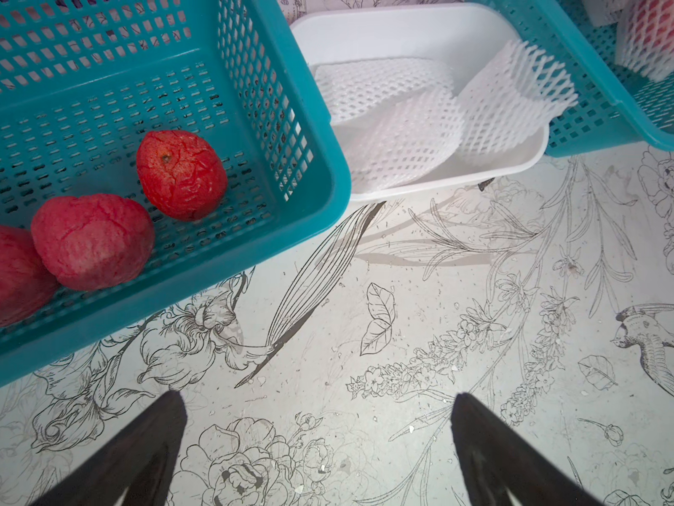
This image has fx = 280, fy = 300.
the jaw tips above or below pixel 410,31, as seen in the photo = Below.
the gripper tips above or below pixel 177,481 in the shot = Above.
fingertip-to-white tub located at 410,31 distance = 33.7 centimeters.
